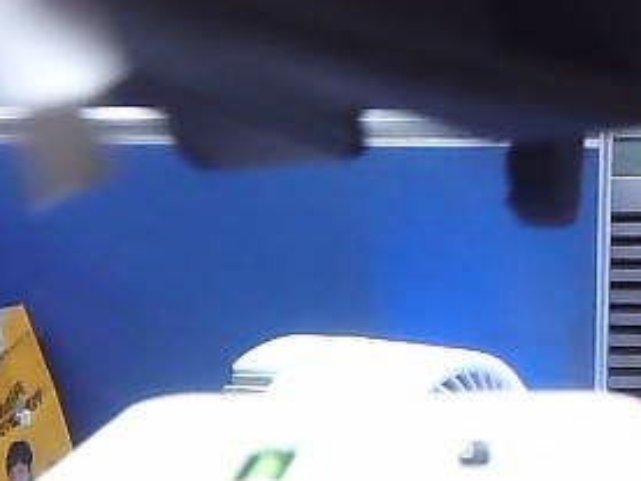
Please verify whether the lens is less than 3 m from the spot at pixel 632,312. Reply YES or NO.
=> YES
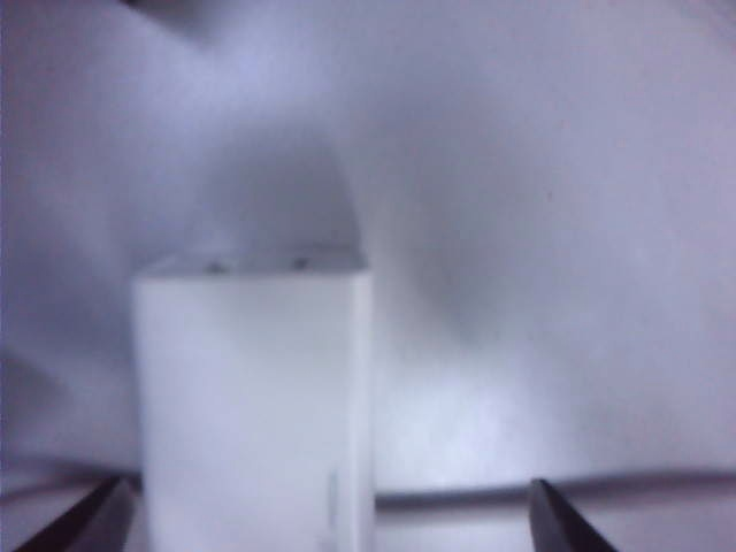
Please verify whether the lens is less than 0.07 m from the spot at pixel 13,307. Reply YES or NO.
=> NO
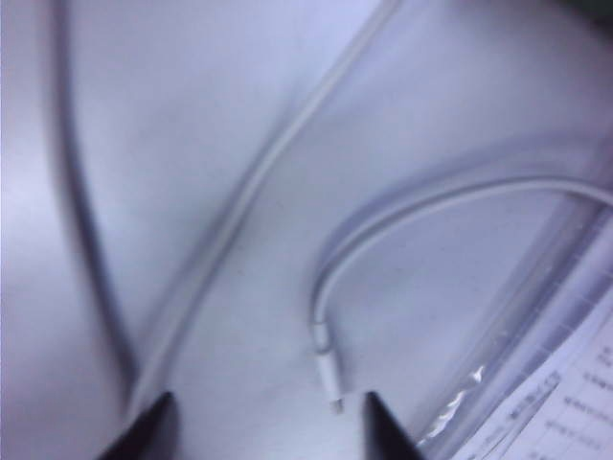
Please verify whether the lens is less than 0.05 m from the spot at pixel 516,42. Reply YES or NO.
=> NO
